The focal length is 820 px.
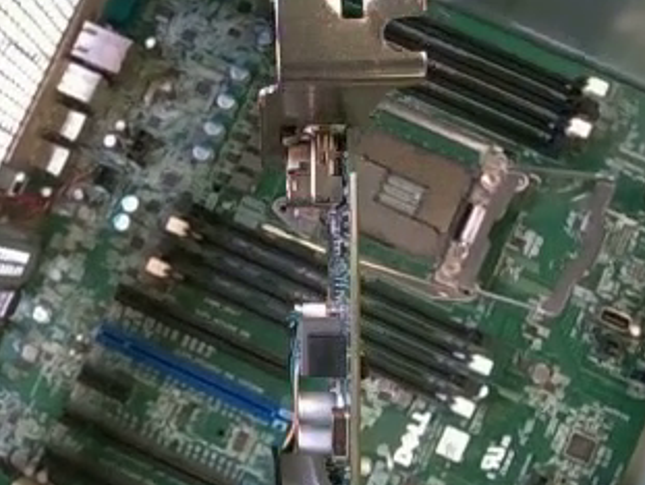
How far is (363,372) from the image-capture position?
14.66 inches

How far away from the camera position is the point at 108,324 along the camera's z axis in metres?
0.369

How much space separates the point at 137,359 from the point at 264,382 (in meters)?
0.059

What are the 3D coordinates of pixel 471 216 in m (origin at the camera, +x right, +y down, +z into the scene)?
(0.067, -0.012, 0.378)

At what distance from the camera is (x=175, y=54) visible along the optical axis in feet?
1.273

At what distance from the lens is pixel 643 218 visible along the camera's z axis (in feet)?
1.261

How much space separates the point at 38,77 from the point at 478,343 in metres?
0.223

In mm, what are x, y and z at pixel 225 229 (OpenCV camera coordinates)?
(-46, -6, 377)

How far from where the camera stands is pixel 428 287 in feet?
1.243

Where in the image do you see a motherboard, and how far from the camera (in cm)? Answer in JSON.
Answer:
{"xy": [563, 345], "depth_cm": 37.8}

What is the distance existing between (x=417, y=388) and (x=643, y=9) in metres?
0.182

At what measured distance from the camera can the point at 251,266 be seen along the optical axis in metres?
0.377

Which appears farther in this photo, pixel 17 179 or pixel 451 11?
pixel 451 11

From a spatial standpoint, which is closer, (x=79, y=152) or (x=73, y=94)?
(x=73, y=94)

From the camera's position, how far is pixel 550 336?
0.378 m

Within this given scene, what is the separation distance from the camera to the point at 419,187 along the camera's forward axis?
15.14 inches

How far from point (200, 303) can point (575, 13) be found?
0.207 m
